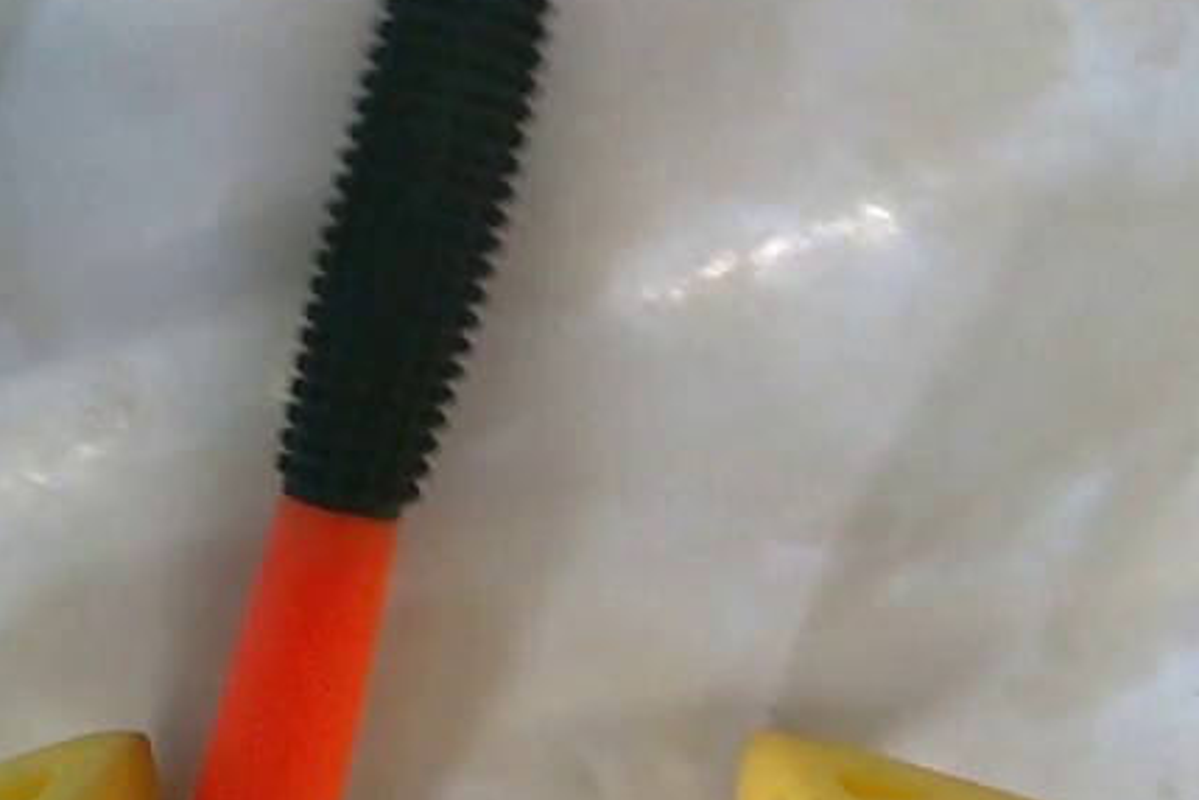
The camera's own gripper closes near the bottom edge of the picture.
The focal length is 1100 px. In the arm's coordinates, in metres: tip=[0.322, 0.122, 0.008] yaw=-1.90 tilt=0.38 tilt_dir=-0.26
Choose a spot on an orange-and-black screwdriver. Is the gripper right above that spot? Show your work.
Orange-and-black screwdriver: pixel (387, 250)
Going straight down, the gripper lands at: (449, 784)
Gap right in the image ≈ -0.004 m
Gap up in the image ≈ 0.045 m
Image right, in the arm's axes = (cos(yaw), sin(yaw)) = (cos(-1.90), sin(-1.90)) = (-0.323, -0.946)
Image up, in the arm's axes = (-sin(yaw), cos(yaw)) = (0.946, -0.323)
Move = gap right * image right + gap up * image up = -0.004 * (-0.323, -0.946) + 0.045 * (0.946, -0.323) = (0.044, -0.011) m
Goal = tip + move = (0.322, 0.122) + (0.044, -0.011) = (0.366, 0.111) m
Distance to move = sqrt(0.044^2 + (-0.011)^2) = 0.045 m
Lined up (within 0.02 m)? 0.045 >= 0.02, so no
